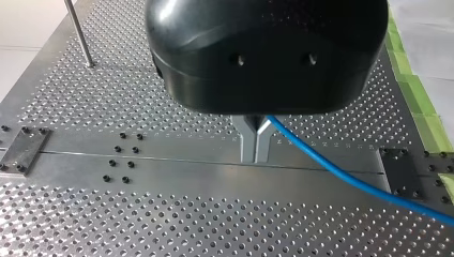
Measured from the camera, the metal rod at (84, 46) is 66.3 cm away.
